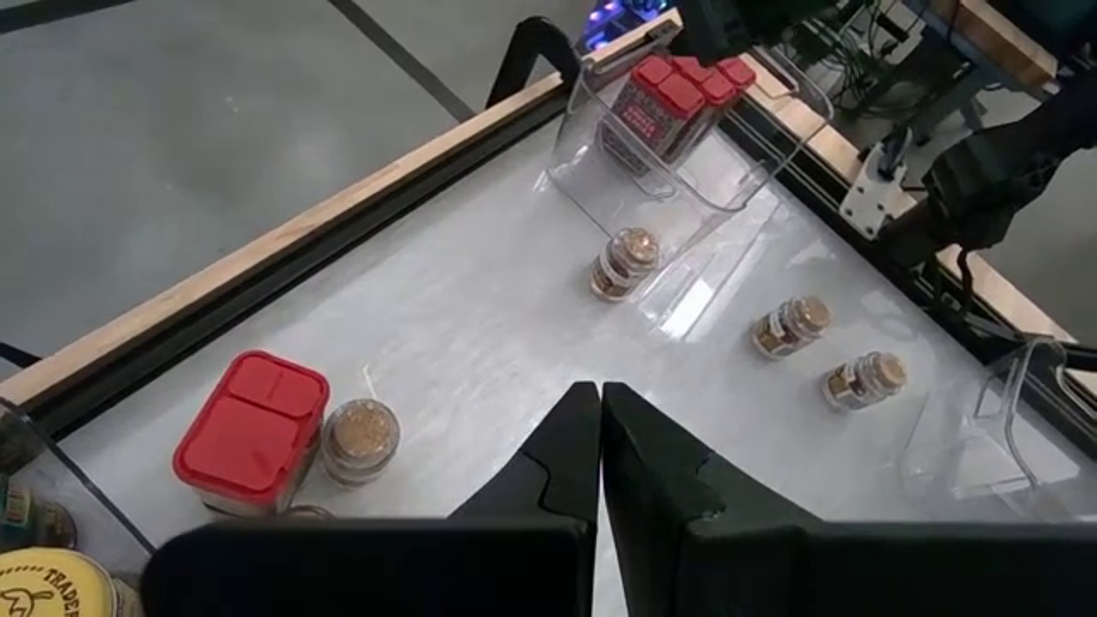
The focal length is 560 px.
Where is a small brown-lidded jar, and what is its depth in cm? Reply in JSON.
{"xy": [626, 263], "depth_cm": 43.3}
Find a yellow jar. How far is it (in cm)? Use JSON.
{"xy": [55, 583], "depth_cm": 18.3}
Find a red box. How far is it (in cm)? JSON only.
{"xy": [245, 451], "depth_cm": 24.8}
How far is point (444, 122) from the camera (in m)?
1.65
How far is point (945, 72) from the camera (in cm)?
224.0
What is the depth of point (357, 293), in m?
0.39
